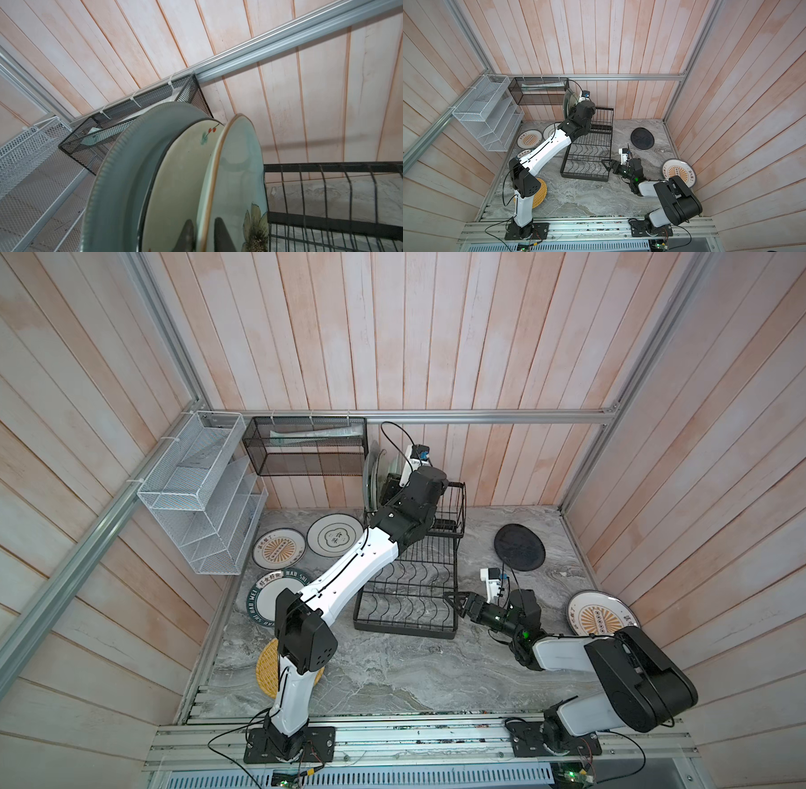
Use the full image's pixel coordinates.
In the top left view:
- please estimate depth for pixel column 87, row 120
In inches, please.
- approx. 16.9 in
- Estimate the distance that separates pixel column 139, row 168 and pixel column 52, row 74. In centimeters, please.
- approx. 49.7 cm
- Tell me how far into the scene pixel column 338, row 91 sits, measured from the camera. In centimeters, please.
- approx. 31.5 cm
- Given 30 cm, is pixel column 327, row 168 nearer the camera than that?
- yes
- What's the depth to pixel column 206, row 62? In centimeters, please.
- approx. 30.1 cm
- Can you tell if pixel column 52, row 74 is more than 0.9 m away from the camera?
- no
